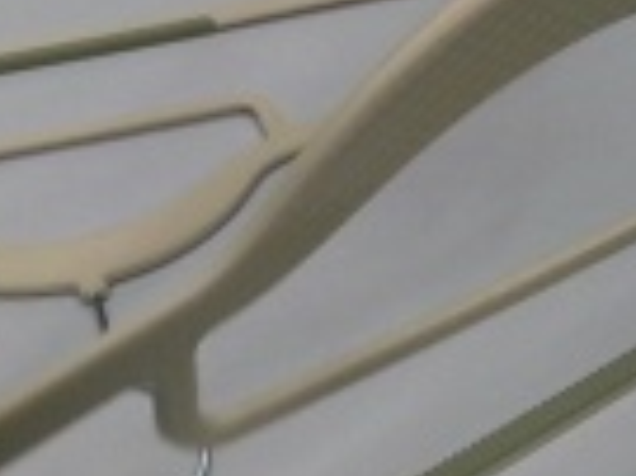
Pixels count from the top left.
Depth check: which is nearer the camera, pixel (110, 365) or pixel (407, 303)?
a) pixel (110, 365)
b) pixel (407, 303)
a)
i need the depth for pixel (87, 49)
a) 22.5 cm
b) 36.9 cm
b)
What's the range from the camera to pixel (346, 285)?
a) 30.1 cm
b) 17.6 cm
a)
What's the distance to pixel (468, 294) from the camera position?
a) 18.8 cm
b) 29.7 cm
b)
Camera distance of pixel (600, 435)?
a) 27.1 cm
b) 12.8 cm
c) 2.9 cm
d) 6.1 cm
a)
distance from camera to pixel (341, 25)?
a) 19.8 cm
b) 78.6 cm
c) 156.7 cm
d) 39.5 cm
d)
